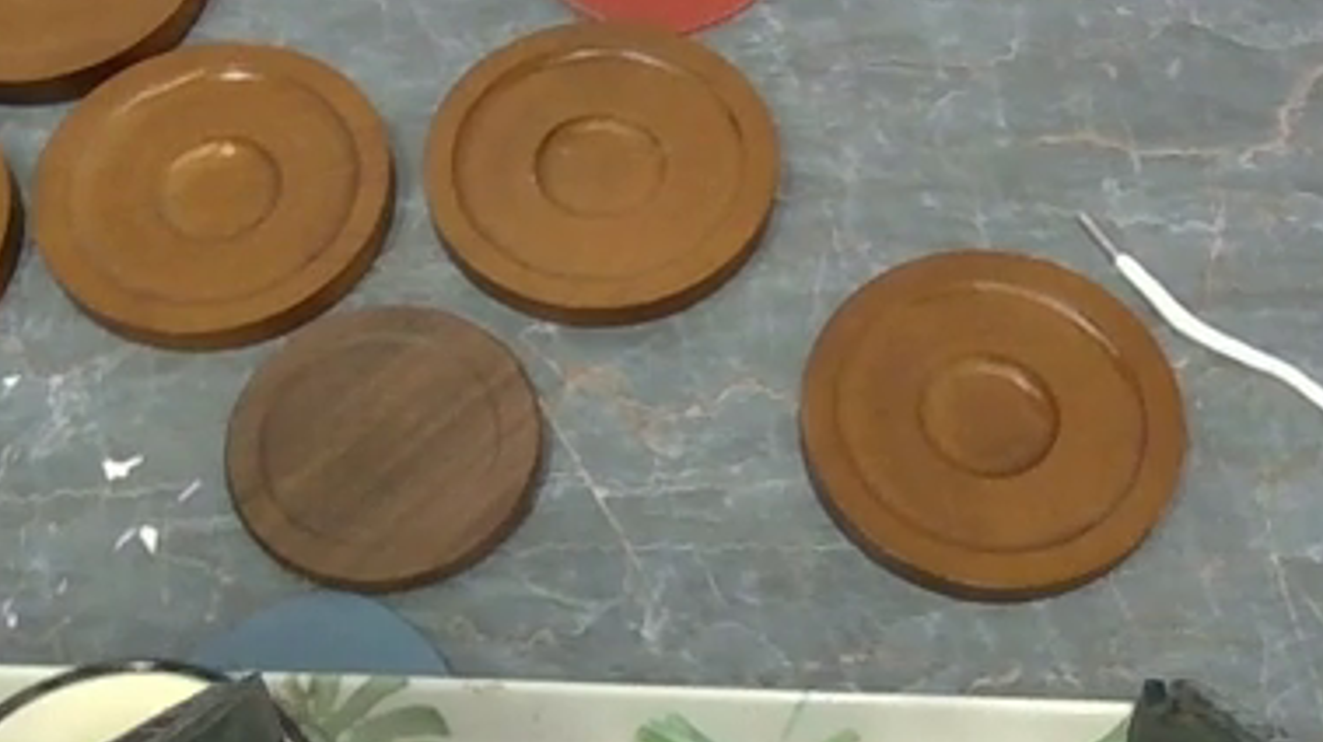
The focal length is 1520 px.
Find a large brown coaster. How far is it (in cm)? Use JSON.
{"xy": [607, 131], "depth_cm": 47.6}
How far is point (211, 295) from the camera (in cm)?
44.6
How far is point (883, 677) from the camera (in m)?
0.410
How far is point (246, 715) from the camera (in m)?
0.138
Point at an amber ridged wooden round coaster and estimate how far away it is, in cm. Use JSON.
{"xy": [988, 411], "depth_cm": 43.8}
